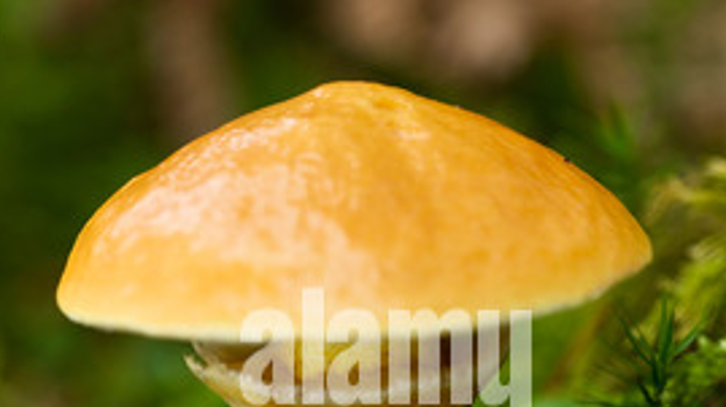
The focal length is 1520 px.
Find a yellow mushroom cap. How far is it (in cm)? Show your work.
Position in the image: (349, 222)
Opposite edges: (74, 249), (619, 206)
Apparent span = sqrt((619 - 74)^2 + (249 - 206)^2) = 547 px
Real span ≈ 6.1 cm
Depth = focal length * real span / apparent span = 1520 * 6.1 / 547 = 17.0 cm
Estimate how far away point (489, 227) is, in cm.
16.8
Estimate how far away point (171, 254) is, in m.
0.17
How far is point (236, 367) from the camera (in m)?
0.19
